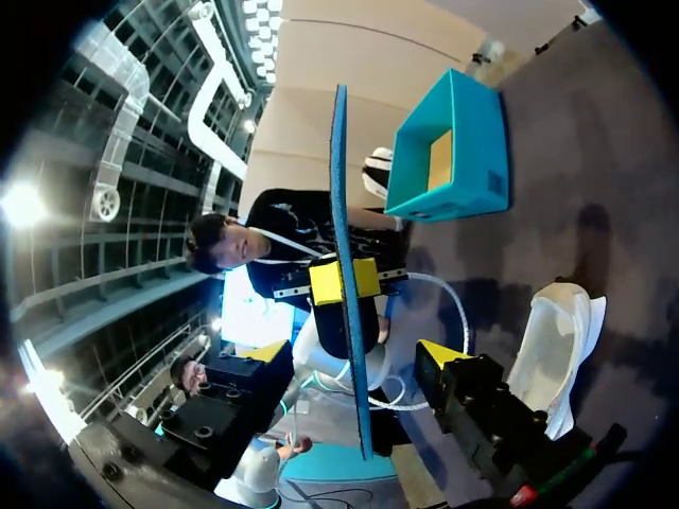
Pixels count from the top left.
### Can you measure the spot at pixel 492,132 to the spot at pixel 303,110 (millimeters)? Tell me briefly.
Going straight from the spot at pixel 492,132 to the spot at pixel 303,110 covers 2013 mm.

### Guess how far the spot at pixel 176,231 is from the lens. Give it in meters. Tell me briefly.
The distance from the camera to the spot at pixel 176,231 is 4.117 m.

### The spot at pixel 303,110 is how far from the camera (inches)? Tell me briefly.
The spot at pixel 303,110 lies at roughly 69.4 in from the camera.

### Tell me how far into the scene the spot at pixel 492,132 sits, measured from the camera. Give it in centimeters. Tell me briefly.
Looking through the camera, the spot at pixel 492,132 is about 32.8 cm away.

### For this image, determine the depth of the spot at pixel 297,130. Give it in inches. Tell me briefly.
The spot at pixel 297,130 sits 70.5 in from the camera.

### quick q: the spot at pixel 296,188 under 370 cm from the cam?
Yes.

